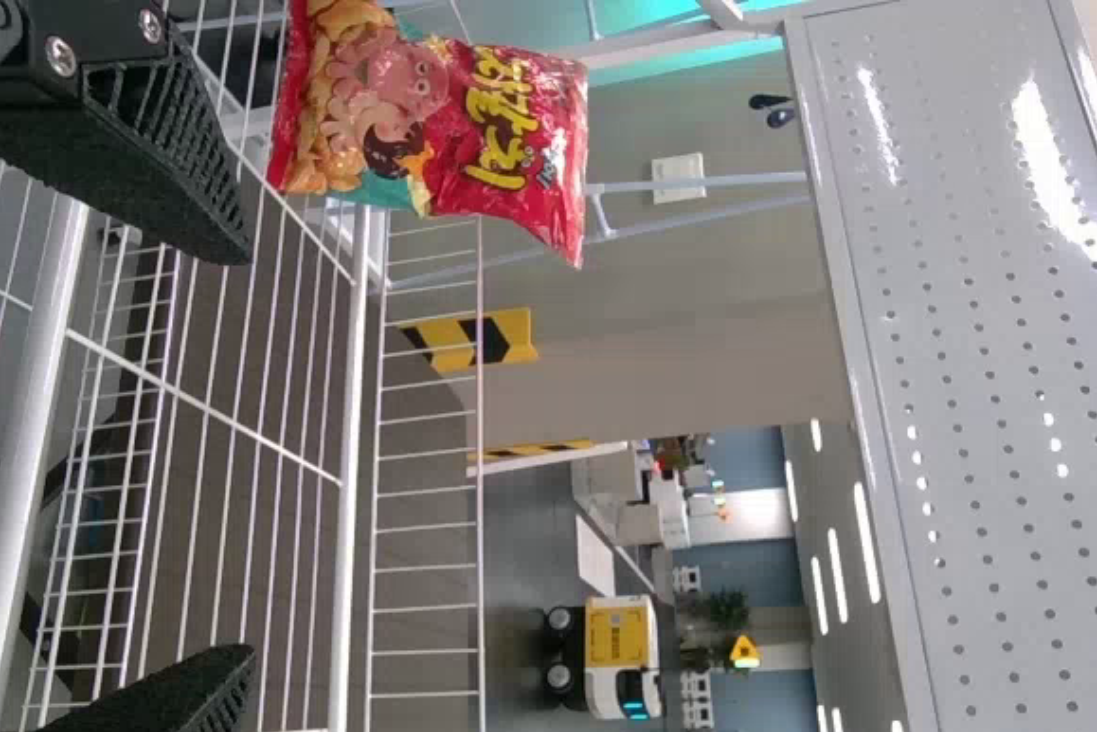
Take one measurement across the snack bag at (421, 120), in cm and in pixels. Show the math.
Physical size: about 21.4 cm
Edge pixels: (283, 85), (584, 161)
Size in pixels = sqrt((584 - 283)^2 + (161 - 85)^2) = 310 px
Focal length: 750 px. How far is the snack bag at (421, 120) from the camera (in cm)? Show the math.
Distance from the camera = focal length * physical size / size in pixels = 750 * 21.4 / 310 = 51.8 cm
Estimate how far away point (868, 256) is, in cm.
49.1
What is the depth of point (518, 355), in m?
1.73
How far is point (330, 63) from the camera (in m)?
0.48
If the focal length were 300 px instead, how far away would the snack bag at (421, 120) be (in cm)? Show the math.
Distance from the camera = focal length * physical size / size in pixels = 300 * 21.4 / 310 = 20.7 cm
